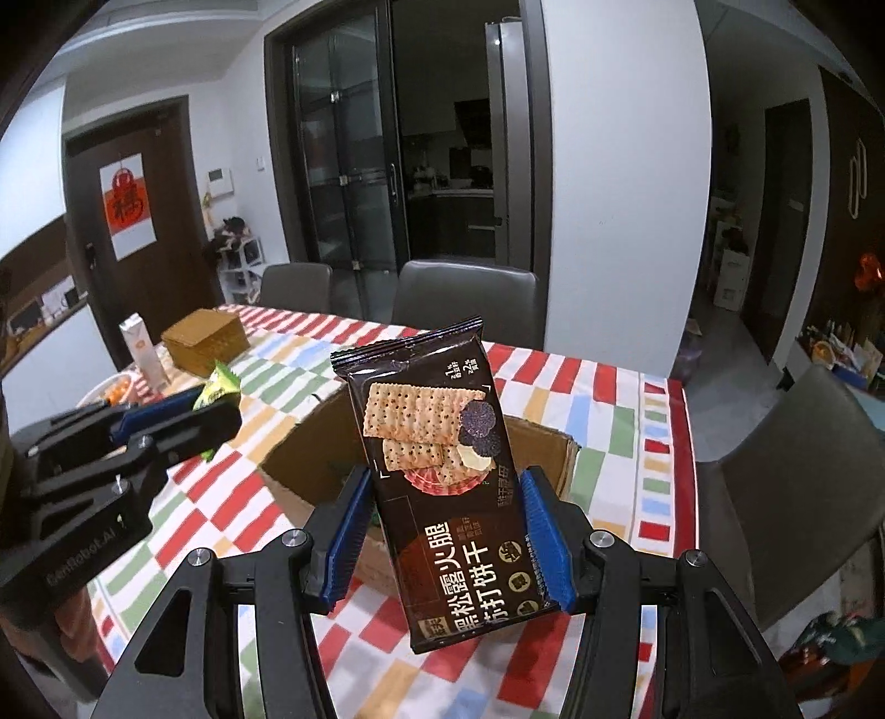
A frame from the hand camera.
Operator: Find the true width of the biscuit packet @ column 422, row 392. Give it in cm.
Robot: Something like 4.8 cm.
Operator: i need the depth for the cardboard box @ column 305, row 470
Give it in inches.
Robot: Approximately 12.0 in.
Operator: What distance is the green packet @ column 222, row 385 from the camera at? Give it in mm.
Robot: 129 mm from the camera.
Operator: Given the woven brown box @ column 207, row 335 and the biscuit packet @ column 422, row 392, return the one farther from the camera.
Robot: It would be the woven brown box.
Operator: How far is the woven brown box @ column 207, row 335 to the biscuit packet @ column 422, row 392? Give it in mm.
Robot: Roughly 749 mm in a straight line.
